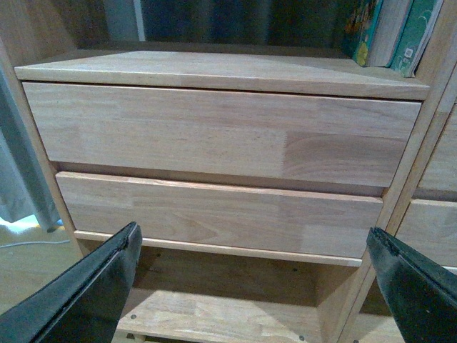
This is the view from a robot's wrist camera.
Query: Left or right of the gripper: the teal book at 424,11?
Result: right
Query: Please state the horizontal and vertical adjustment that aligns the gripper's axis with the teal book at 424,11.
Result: right: 23.9 centimetres, then up: 7.0 centimetres
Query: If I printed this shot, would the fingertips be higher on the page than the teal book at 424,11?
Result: no
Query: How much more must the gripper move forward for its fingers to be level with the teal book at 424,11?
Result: approx. 33.5 centimetres
